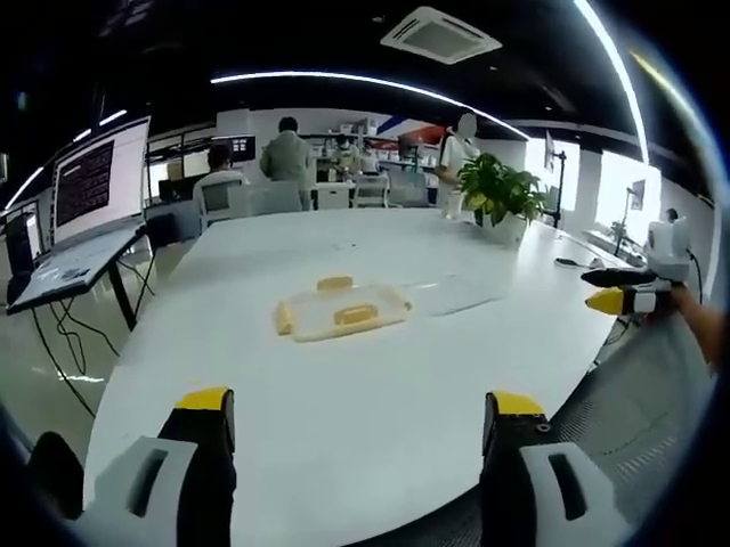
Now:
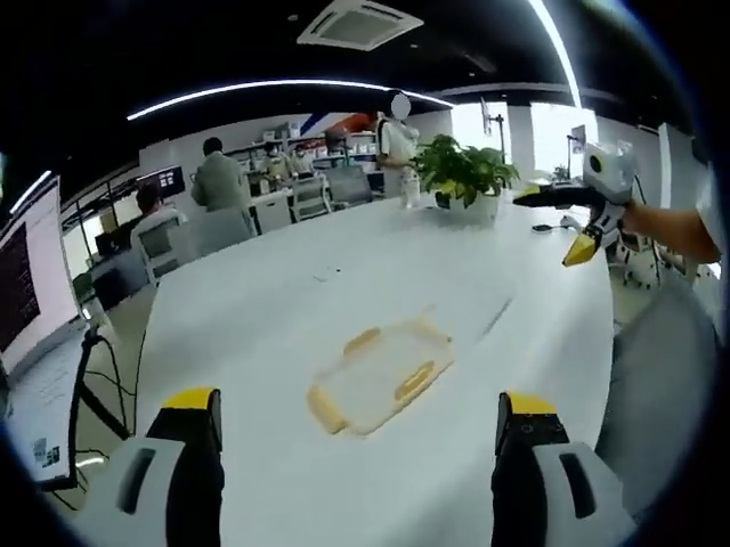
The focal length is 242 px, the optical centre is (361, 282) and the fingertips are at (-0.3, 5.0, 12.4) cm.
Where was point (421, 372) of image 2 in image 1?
[362, 309]
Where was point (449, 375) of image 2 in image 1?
[396, 329]
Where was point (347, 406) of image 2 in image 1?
[300, 321]
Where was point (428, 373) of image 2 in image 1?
[370, 315]
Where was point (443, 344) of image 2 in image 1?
[398, 306]
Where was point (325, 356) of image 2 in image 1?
[305, 291]
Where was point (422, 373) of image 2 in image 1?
[363, 311]
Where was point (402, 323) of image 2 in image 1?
[375, 284]
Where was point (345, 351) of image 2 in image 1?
[317, 287]
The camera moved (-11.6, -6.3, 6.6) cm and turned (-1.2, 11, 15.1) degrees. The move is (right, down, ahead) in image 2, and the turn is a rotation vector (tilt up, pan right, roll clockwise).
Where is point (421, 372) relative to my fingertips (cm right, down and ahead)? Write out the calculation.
In image 1: (362, 309)
Lens distortion: small
Without the rotation = (362, 309) rotated by (1.2, -11, -15.1) degrees = (322, 309)
Parallax in x = 322 - 421 = -99 px
Pixels from centre = 322 - 361 = -39 px
Depth = (focal length * move right - pixels from centre * move ahead) / parallax = (242 * (-11.6) - (-39) * 6.6) / (-99) = (-2807.2 - (-257.4)) / (-99) = -2549.8 / (-99) = 25.8 cm
Right of the camera: about 6.9 cm
Down from the camera: about 10.3 cm
From the fingertips = (right, down, depth) - fingertips = (6.9, 10.3, 25.8) - (-0.3, 5.0, 12.4) = (7.2, 5.3, 13.4) cm
Between the fingers? no
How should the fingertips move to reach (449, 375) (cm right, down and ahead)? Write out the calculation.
In image 1: (396, 329)
Lens distortion: too large to triangulate
Estimated depth: about 27.5 cm
Right of the camera: about 11.3 cm
Down from the camera: about 11.8 cm
From the fingertips = (right, down, depth) - fingertips = (11.3, 11.8, 27.5) - (-0.3, 5.0, 12.4) = (11.6, 6.8, 15.1) cm
Between the fingers? no
